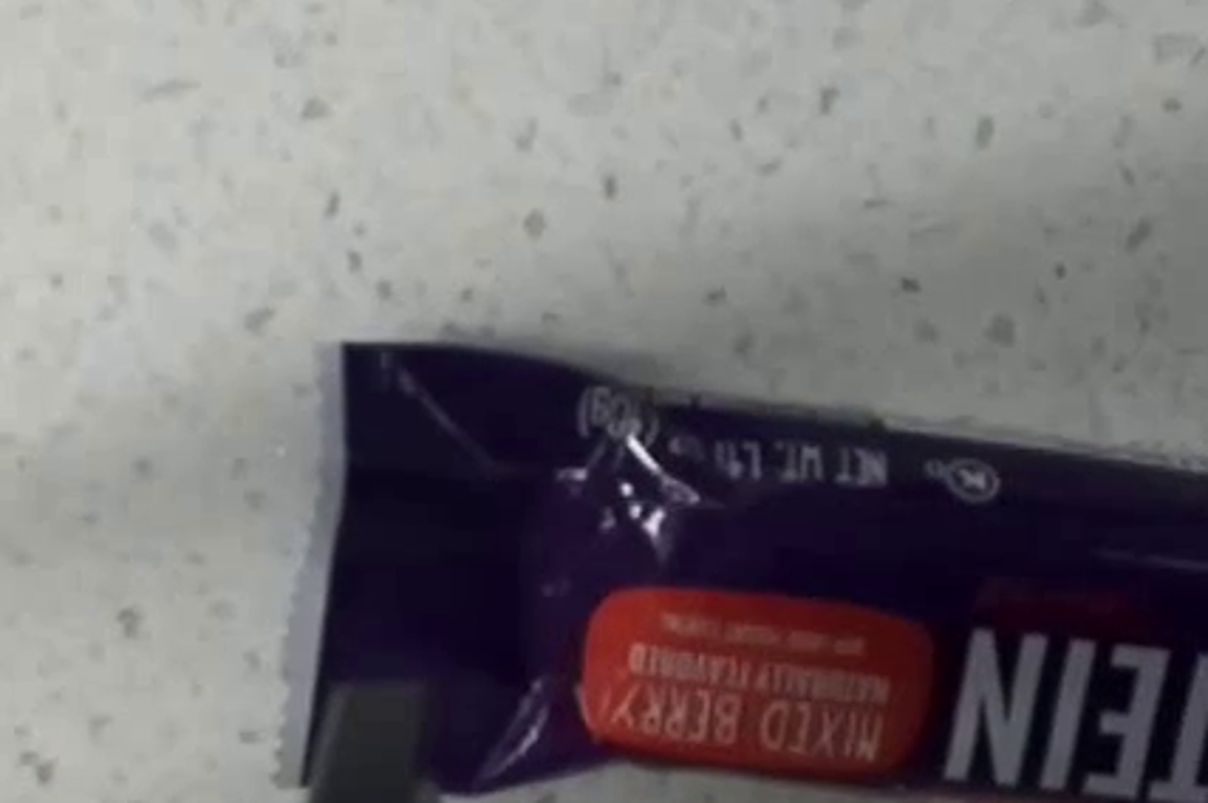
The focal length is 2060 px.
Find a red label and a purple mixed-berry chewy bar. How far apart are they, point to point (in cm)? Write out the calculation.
Red label: at (768, 685), depth: about 21.1 cm
Purple mixed-berry chewy bar: at (680, 578), depth: about 20.9 cm
Gap in the image plane: about 1.4 cm
Depth gap = 21.1 - 20.9 = 0.2 cm
Distance = sqrt(gap in the image plane^2 + depth gap^2) = sqrt(1.4^2 + 0.2^2) = 1.4 cm
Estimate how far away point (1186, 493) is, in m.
0.216
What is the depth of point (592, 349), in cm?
21.8
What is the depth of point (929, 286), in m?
0.217
